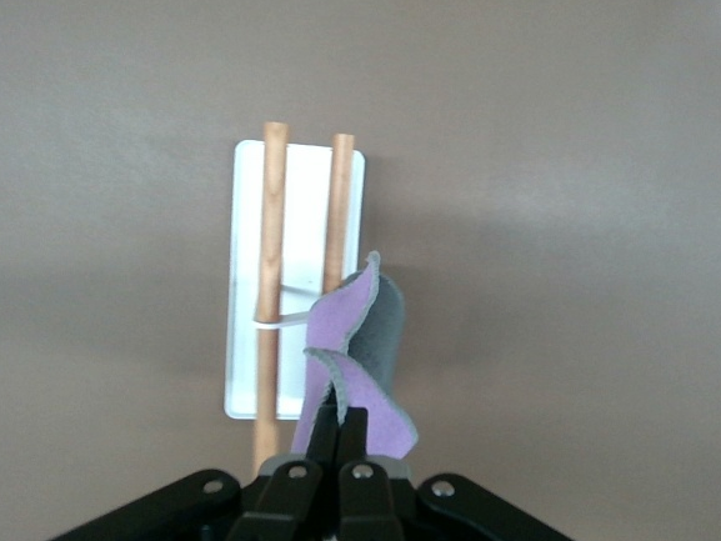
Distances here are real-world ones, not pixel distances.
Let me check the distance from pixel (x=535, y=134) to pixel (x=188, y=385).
About 383 millimetres.
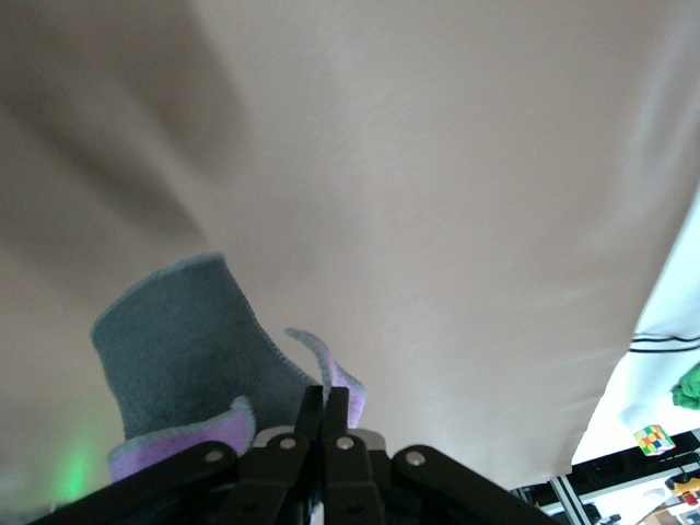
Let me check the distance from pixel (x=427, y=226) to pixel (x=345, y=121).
About 138 millimetres.
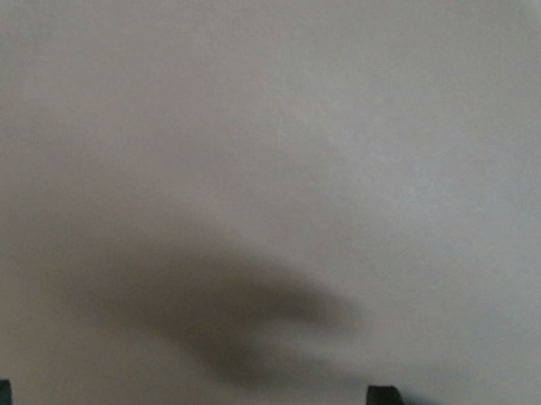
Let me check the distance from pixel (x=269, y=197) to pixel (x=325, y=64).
About 117 millimetres.
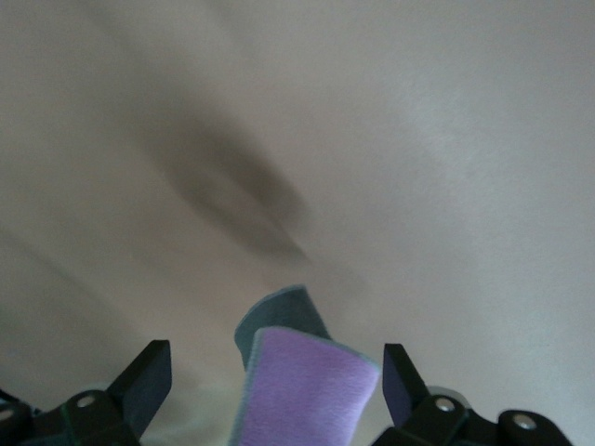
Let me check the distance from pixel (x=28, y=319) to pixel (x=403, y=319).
About 541 millimetres.
